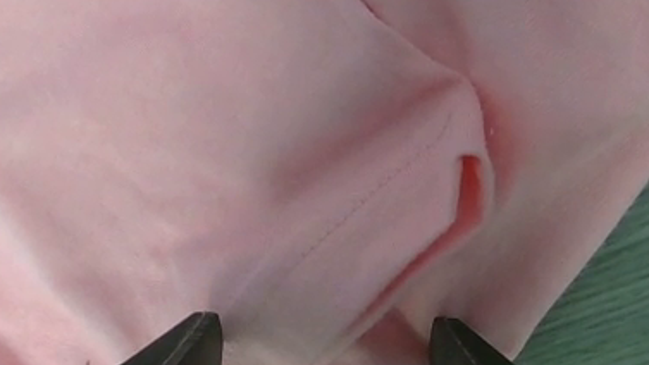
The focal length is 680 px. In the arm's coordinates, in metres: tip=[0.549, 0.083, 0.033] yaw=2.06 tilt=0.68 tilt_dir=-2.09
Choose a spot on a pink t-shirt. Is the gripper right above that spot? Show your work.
Pink t-shirt: pixel (326, 93)
Spot straight below the gripper: (329, 323)
Error right in the image ~ -0.002 m
Error up in the image ~ 0.051 m
Image right, in the arm's axes = (cos(yaw), sin(yaw)) = (cos(2.06), sin(2.06)) = (-0.470, 0.883)
Image up, in the arm's axes = (-sin(yaw), cos(yaw)) = (-0.883, -0.470)
Move = error right * image right + error up * image up = -0.002 * (-0.470, 0.883) + 0.051 * (-0.883, -0.470) = (-0.044, -0.026) m
Target = tip + move = (0.549, 0.083) + (-0.044, -0.026) = (0.505, 0.057) m
Distance to move = sqrt((-0.044)**2 + (-0.026)**2) = 0.051 m
Lined up (within 0.02 m)? 0.051 >= 0.02, so no
